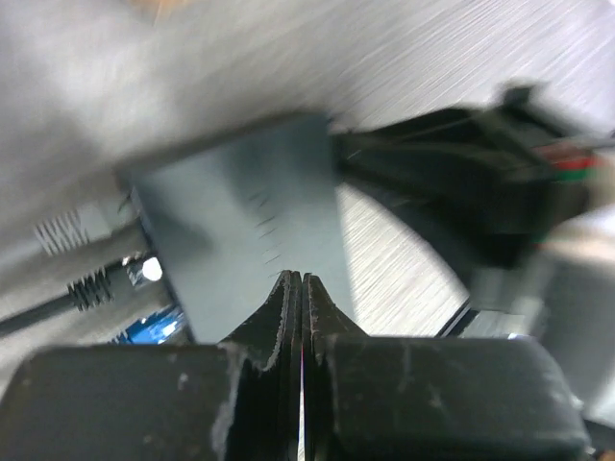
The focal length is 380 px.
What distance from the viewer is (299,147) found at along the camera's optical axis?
0.590 feet

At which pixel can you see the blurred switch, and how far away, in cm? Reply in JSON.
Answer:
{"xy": [241, 212], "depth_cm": 17.1}

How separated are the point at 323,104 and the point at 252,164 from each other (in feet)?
0.24

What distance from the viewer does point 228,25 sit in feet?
0.55

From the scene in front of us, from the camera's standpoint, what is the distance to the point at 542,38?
351mm

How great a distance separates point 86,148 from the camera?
14.8 cm

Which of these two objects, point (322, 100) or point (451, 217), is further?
point (322, 100)

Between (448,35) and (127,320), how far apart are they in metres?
0.27

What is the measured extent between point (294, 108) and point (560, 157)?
0.13 metres

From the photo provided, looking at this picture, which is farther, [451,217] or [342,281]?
[342,281]

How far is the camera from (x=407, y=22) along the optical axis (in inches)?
9.35

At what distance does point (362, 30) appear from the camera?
217mm

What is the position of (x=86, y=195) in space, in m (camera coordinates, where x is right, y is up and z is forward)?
(-0.091, 0.015, 0.153)

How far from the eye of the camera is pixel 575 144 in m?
0.12

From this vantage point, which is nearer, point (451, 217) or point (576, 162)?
point (576, 162)

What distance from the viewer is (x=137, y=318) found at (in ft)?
0.59

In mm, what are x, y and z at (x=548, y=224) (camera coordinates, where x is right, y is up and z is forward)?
(80, 3, 125)

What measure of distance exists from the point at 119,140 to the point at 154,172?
2.6 centimetres
